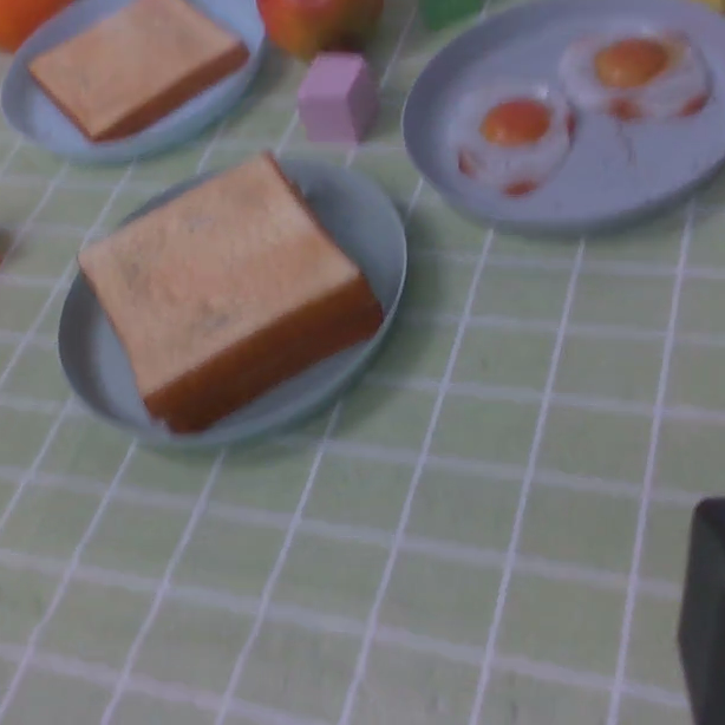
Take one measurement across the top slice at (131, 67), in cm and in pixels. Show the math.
Actual span ≈ 11.7 cm
Edges: (61, 110), (212, 19)
Span in pixels = √((212 - 61)² + (110 - 19)²) = 176 px
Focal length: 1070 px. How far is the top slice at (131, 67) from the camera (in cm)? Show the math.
Distance = focal length · actual span / span in pixels = 1070 · 11.7 / 176 = 71.1 cm
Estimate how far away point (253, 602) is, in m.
0.452
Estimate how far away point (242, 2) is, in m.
0.733
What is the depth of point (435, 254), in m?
0.556
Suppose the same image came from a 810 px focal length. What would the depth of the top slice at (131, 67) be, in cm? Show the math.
Distance = focal length · actual span / span in pixels = 810 · 11.7 / 176 = 53.8 cm
